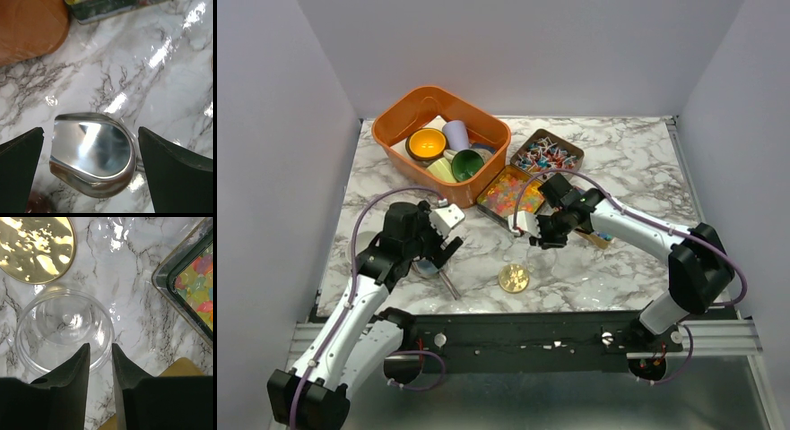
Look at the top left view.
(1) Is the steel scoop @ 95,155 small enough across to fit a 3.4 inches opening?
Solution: No
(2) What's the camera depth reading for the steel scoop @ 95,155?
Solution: It's about 10.4 inches away.
